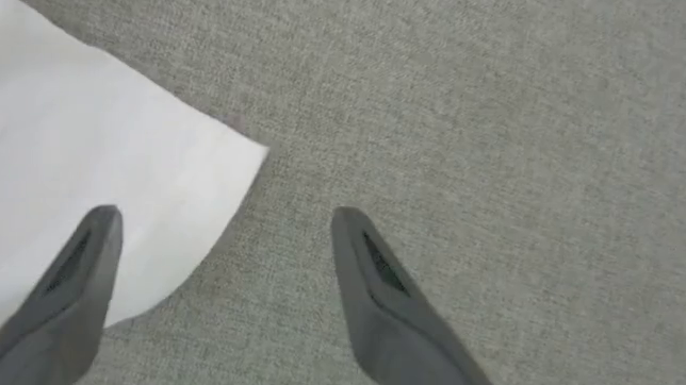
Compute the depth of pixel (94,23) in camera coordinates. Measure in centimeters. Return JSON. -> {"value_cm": 13}
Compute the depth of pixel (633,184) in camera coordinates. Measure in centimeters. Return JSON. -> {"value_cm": 21}
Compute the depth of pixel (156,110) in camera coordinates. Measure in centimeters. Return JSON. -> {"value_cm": 13}
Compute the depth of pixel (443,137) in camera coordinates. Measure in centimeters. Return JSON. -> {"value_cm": 17}
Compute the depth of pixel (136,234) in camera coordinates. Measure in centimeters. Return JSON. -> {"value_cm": 13}
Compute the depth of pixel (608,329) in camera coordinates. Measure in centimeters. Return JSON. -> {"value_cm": 20}
